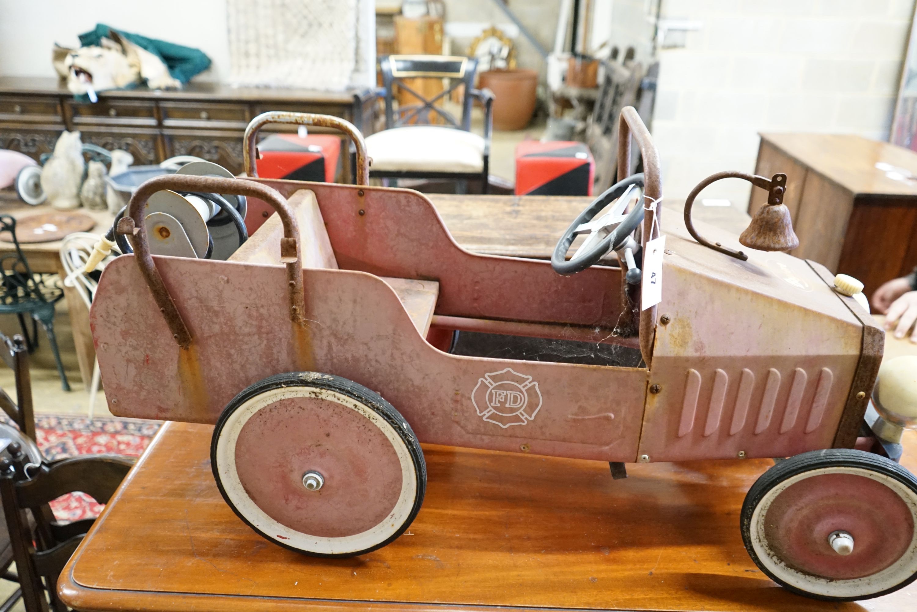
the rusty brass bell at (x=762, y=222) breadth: 0.16 m
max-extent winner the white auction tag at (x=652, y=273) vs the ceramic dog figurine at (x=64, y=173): the ceramic dog figurine
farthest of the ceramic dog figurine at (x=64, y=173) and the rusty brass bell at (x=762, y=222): the ceramic dog figurine
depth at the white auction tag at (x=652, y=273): 1.32 m
